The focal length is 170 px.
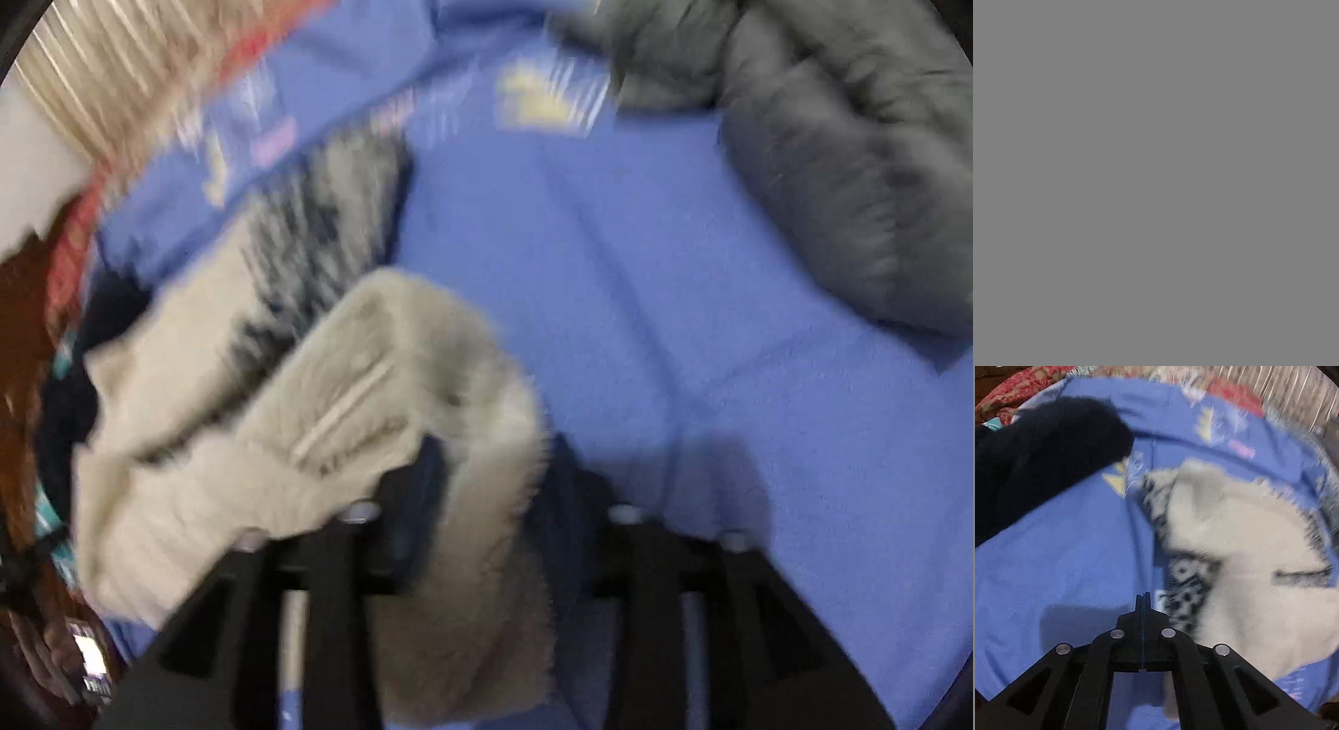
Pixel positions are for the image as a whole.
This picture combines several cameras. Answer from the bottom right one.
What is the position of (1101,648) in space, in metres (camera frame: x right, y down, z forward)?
(-0.023, 0.044, 0.064)

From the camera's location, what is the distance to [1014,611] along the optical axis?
0.149 meters

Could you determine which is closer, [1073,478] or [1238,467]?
[1073,478]

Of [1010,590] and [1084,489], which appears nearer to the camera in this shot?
[1010,590]

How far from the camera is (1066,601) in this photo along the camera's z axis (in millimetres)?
170

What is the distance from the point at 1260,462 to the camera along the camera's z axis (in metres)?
0.389

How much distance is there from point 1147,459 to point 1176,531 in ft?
0.750

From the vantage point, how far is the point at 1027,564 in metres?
0.183

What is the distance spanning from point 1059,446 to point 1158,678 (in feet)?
1.161

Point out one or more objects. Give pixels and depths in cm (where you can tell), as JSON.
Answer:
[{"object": "blue bedsheet", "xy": [1063, 545], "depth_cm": 20.5}, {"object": "red patterned blanket", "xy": [1010, 391]}, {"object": "dark navy fleece garment", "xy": [1010, 463], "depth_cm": 17.5}]

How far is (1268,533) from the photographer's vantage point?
8.26 inches

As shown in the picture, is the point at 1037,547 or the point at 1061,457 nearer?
the point at 1037,547

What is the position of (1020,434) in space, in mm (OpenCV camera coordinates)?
(-232, -208, 179)

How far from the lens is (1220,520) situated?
0.627 ft

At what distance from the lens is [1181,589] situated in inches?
6.31

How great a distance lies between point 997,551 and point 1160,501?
0.255m

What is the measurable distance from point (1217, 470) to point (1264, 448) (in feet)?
1.292

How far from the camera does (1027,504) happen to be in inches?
8.62
